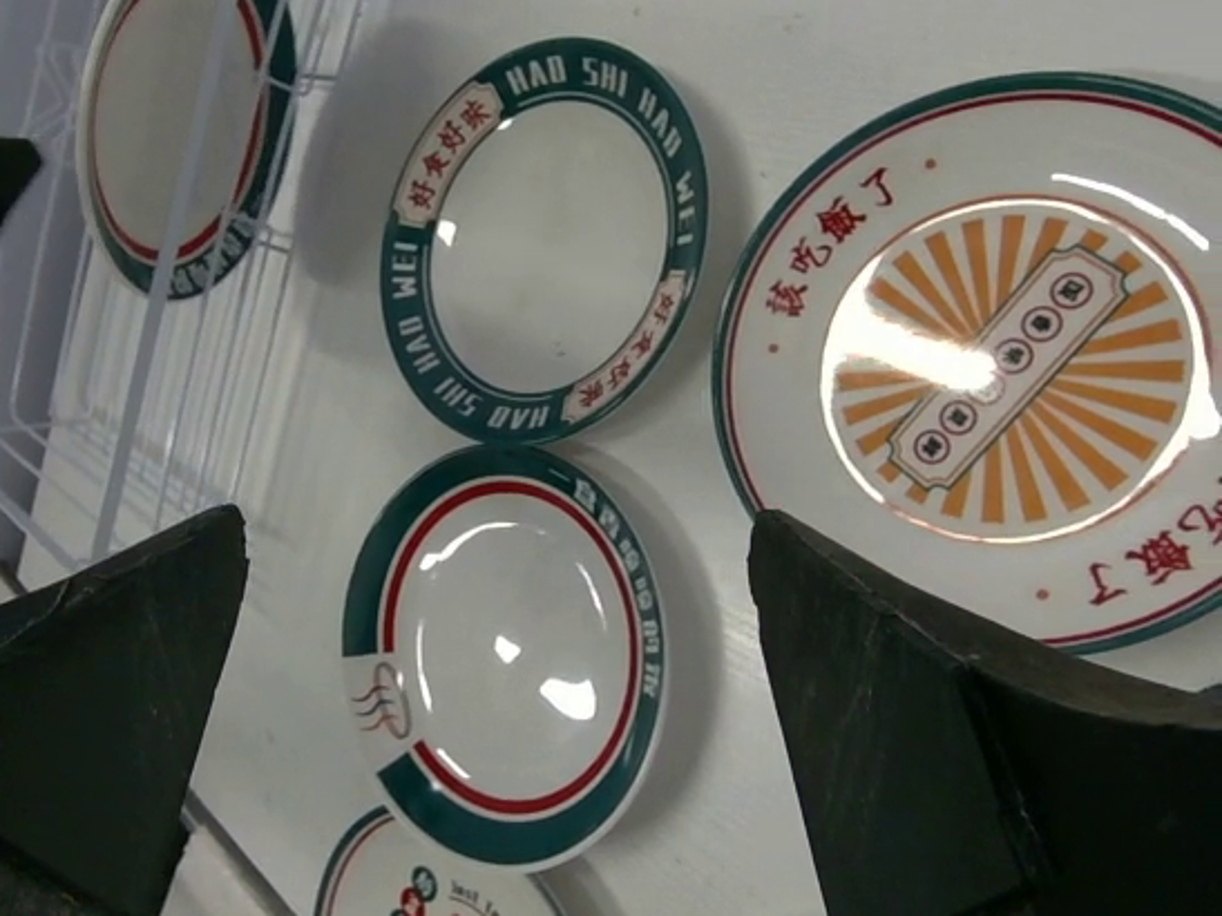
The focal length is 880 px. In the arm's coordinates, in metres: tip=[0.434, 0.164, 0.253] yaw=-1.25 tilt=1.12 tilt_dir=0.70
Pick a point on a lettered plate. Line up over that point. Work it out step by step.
Lettered plate: at (396, 899)
Where the gripper would land: (899, 526)
Gap right in the picture ~ -0.271 m
Gap up in the picture ~ -0.204 m
Picture right, in the arm's axes = (cos(yaw), sin(yaw)) = (cos(-1.25), sin(-1.25)) = (0.315, -0.949)
Picture up, in the arm's axes = (-sin(yaw), cos(yaw)) = (0.949, 0.315)
Move = gap right * picture right + gap up * picture up = -0.271 * (0.315, -0.949) + (-0.204) * (0.949, 0.315) = (-0.279, 0.193) m
Target = tip + move = (0.434, 0.164) + (-0.279, 0.193) = (0.155, 0.357) m
Length of the move = sqrt((-0.279)**2 + 0.193**2) = 0.339 m
Lined up before moving (within 0.02 m)? 0.339 >= 0.02, so no
